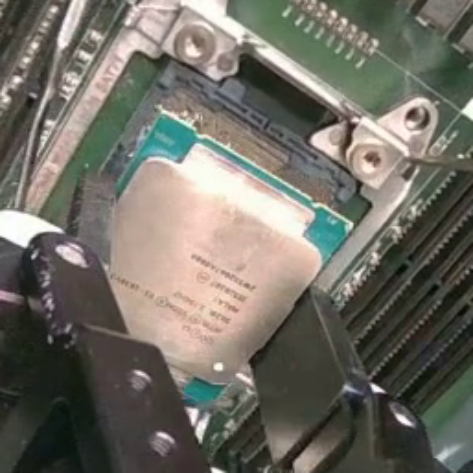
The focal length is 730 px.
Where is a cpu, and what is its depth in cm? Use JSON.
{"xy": [218, 265], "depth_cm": 14.3}
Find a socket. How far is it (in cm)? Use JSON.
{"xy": [210, 107], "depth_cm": 16.2}
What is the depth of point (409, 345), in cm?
19.0
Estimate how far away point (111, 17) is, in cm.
15.6
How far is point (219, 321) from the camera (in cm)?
15.0
